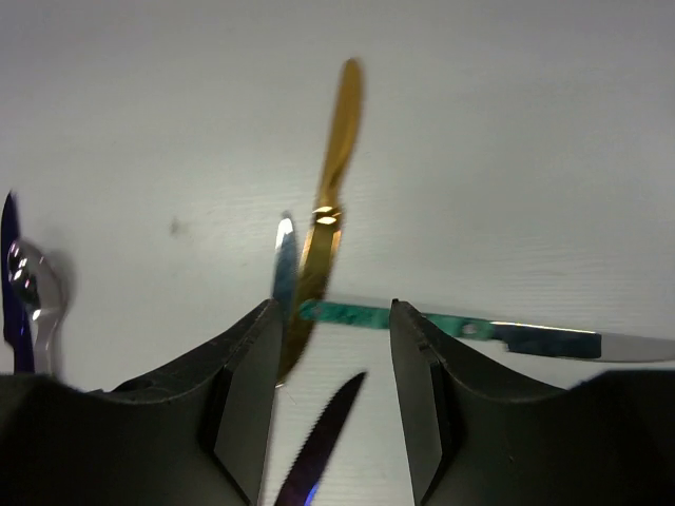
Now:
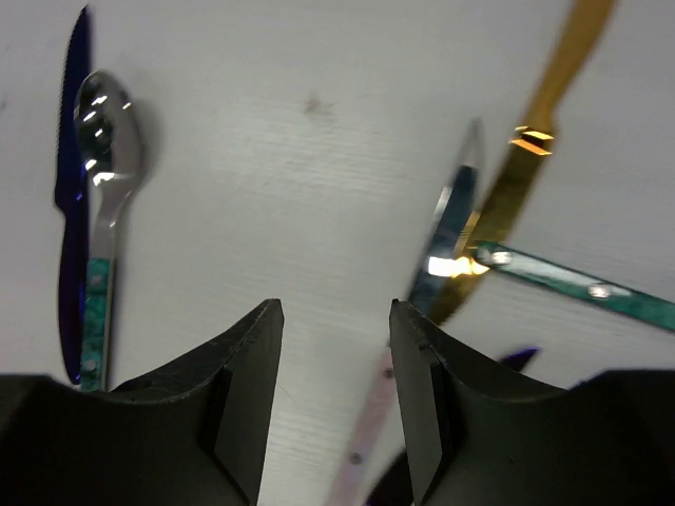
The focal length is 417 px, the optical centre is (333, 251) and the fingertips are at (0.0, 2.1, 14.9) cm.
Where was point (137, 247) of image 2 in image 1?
[68, 361]
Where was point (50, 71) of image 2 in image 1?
out of view
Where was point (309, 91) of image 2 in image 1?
[171, 217]
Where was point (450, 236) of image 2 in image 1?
[286, 301]
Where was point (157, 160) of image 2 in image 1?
[74, 292]
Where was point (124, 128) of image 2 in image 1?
[44, 276]
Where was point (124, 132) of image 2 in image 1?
[44, 279]
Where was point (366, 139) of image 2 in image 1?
[214, 244]
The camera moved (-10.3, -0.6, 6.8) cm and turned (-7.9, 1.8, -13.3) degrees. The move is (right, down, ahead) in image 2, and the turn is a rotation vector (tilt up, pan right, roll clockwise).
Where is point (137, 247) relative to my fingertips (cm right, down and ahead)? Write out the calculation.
In image 1: (68, 361)
Lens distortion: small
With the camera's turn undone = (68, 361) rotated by (7.9, -1.8, 13.3) degrees = (42, 238)
Parallax in x = 42 - 137 = -95 px
Pixels from centre = 42 - 333 = -291 px
Depth = (focal length * move right - pixels from centre * move ahead) / parallax = (417 * (-10.3) - (-291) * 6.8) / (-95) = (-4295.1 - (-1978.8)) / (-95) = -2316.3 / (-95) = 24.4 cm
Right of the camera = (x - centre x) * depth / focal length = (137 - 333) * 24.4 / 417 = -11.5 cm
Down from the camera = (y - centre y) * depth / focal length = (247 - 251) * 24.4 / 417 = -0.2 cm
From the fingertips = (right, down, depth) - fingertips = (-11.5, -0.2, 24.4) - (0.0, 2.1, 14.9) = (-11.5, -2.3, 9.5) cm
Between the fingers? no
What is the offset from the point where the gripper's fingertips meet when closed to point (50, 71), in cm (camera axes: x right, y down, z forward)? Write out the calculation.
In image 1: out of view, so can't triangulate
Depth: about 24.9 cm
Right of the camera: about -17.2 cm
Down from the camera: about -10.9 cm
From the fingertips = (right, down, depth) - fingertips = (-17.2, -10.9, 24.9) - (0.0, 2.1, 14.9) = (-17.2, -13.0, 10.0) cm
Between the fingers? no
